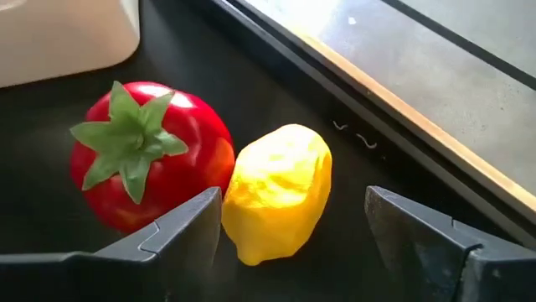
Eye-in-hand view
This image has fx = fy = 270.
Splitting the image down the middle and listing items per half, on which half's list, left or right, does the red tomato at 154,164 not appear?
right
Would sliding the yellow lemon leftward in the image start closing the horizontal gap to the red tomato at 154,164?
yes
